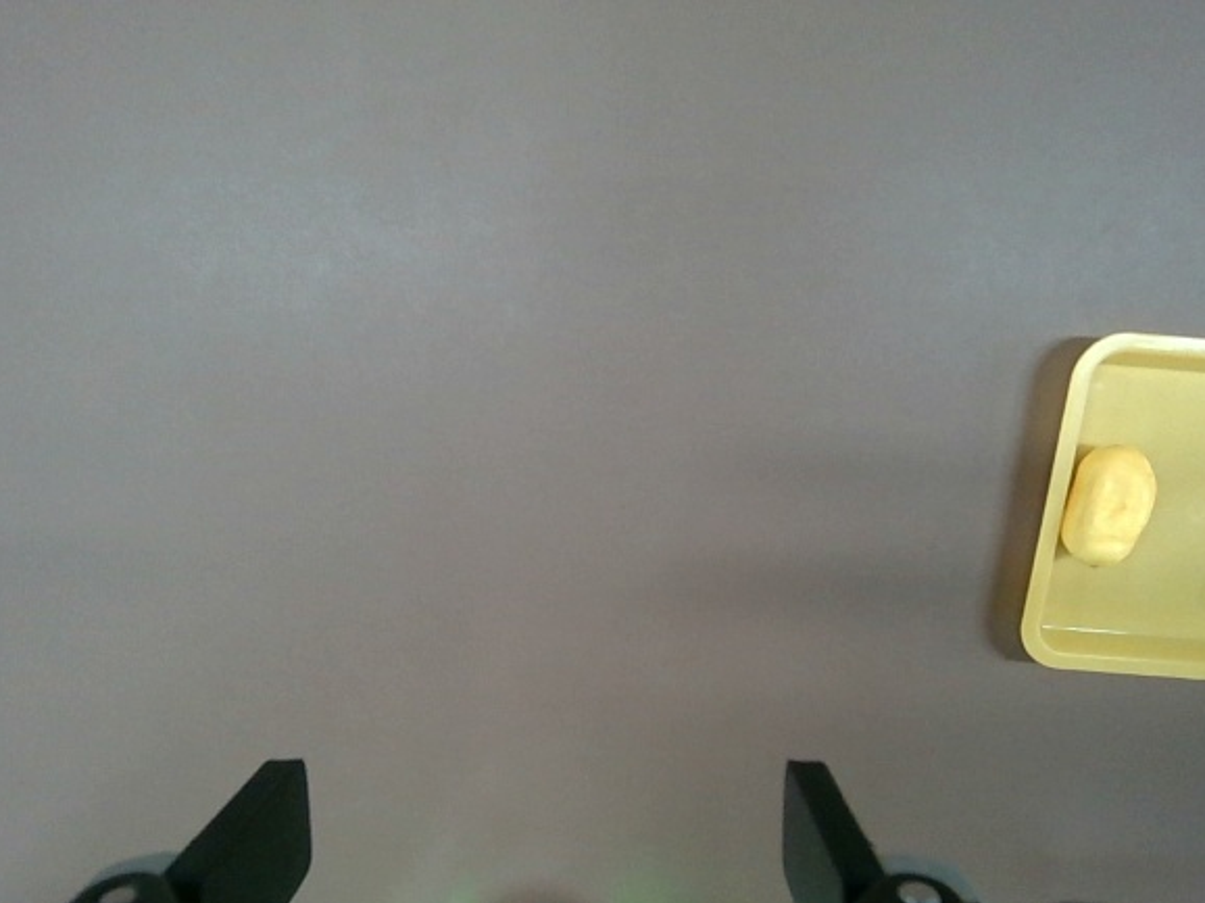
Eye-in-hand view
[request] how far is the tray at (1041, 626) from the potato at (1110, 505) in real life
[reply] Around 110 mm.
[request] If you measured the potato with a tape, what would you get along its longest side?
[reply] Looks like 91 mm.
